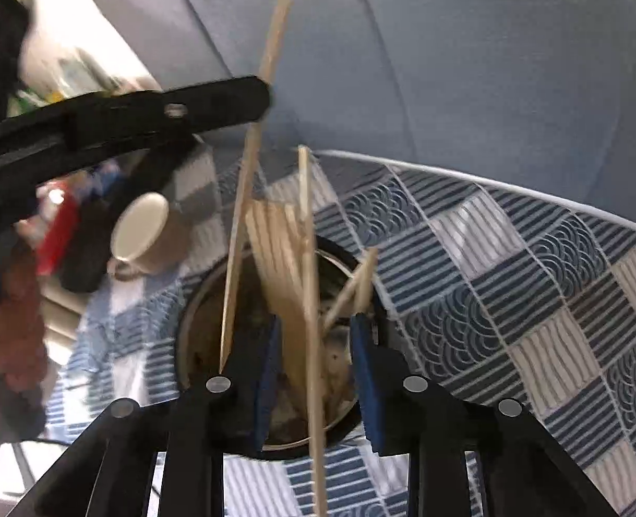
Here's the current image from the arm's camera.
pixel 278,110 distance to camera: 37.0 centimetres.
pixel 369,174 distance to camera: 37.3 centimetres.
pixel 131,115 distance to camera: 7.3 centimetres.
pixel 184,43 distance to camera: 30.8 centimetres.
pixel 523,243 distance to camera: 27.3 centimetres.
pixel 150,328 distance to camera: 37.4 centimetres.
